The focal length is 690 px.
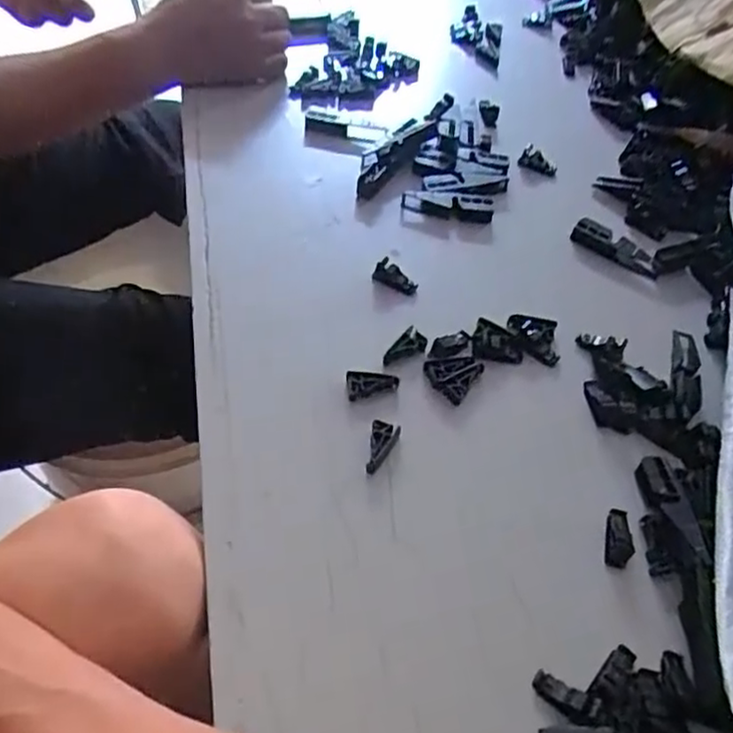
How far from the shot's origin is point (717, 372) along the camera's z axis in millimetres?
411

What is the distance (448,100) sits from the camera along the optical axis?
56.7 cm

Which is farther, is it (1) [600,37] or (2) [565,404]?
(1) [600,37]

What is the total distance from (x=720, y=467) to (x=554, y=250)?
19.5 centimetres

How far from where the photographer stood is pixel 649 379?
40.6 centimetres

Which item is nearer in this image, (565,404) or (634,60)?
(565,404)

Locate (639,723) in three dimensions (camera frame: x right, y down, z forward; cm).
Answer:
(11.6, 15.2, 29.2)

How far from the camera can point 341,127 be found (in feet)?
1.75

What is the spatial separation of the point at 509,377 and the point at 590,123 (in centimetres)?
29.7

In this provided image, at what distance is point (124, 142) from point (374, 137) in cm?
35.4

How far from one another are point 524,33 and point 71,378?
1.732 ft

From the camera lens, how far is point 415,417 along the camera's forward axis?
1.260ft

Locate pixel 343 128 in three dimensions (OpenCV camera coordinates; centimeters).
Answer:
(-1.8, -18.6, 53.5)

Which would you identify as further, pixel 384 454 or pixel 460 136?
pixel 460 136

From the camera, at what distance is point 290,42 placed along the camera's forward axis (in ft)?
1.95

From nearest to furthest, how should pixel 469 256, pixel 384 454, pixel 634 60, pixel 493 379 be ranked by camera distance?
pixel 384 454 → pixel 493 379 → pixel 469 256 → pixel 634 60

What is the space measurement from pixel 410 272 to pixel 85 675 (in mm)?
298

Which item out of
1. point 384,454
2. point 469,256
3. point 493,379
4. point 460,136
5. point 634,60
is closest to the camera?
point 384,454

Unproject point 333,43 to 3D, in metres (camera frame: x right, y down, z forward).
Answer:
(-0.030, -0.288, 0.612)

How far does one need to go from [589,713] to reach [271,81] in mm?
514

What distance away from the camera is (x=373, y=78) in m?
0.60

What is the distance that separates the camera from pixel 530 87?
611 millimetres

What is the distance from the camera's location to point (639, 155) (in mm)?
533
